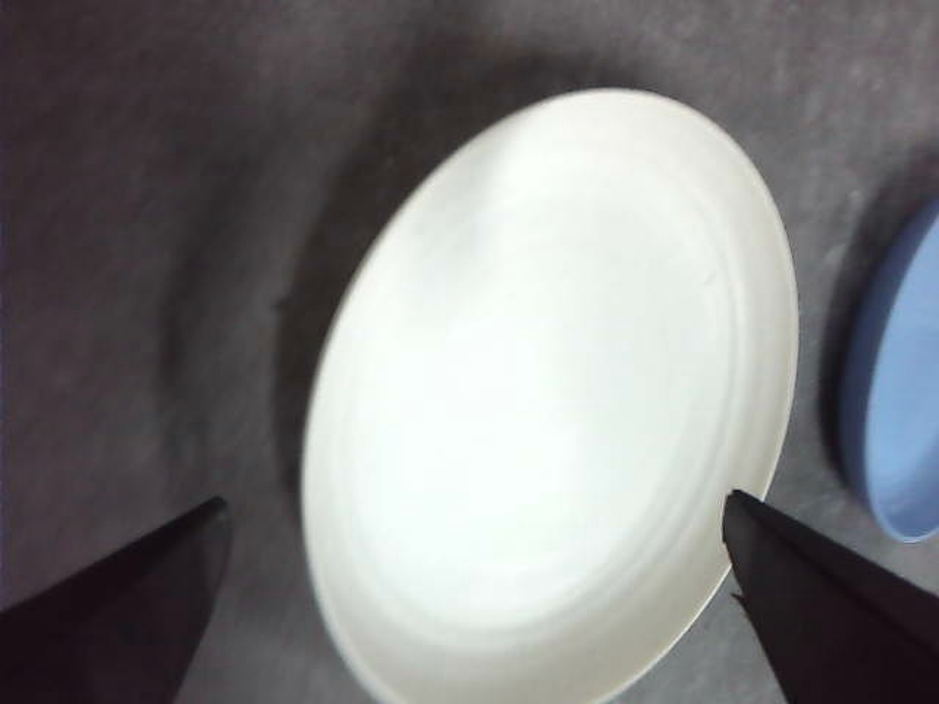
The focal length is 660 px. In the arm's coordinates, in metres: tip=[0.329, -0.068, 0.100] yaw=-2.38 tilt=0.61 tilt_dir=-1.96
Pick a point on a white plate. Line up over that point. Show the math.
White plate: pixel (552, 398)
Going straight down, the gripper lands at: (351, 437)
Error right in the image ≈ 0.081 m
Error up in the image ≈ -0.001 m
Image right, in the arm's axes = (cos(yaw), sin(yaw)) = (cos(-2.38), sin(-2.38)) = (-0.724, -0.690)
Image up, in the arm's axes = (-sin(yaw), cos(yaw)) = (0.690, -0.724)
Move = error right × image right + error up × image up = 0.081 × (-0.724, -0.690) + (-0.001) × (0.690, -0.724) = (-0.059, -0.055) m
Goal = tip + move = (0.329, -0.068) + (-0.059, -0.055) = (0.270, -0.123) m
Length of the move = √((-0.059)² + (-0.055)²) = 0.081 m
Already lined up (within 0.02 m)? 0.081 ≥ 0.02, so no
